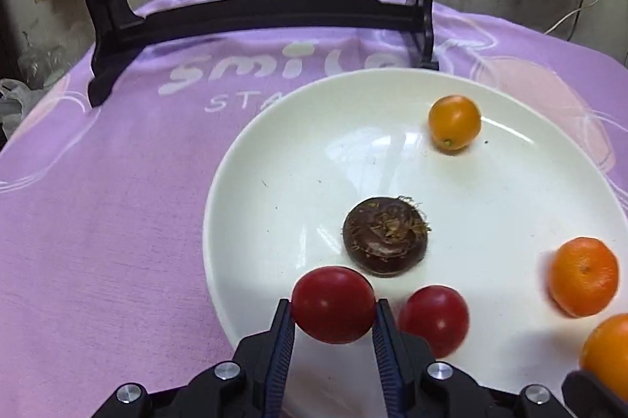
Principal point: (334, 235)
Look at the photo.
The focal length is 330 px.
I need the 3D location of the mandarin in the camera's coordinate frame (x forward, y right, z down). What is it in inches? (5.1, 5.1, 0.9)
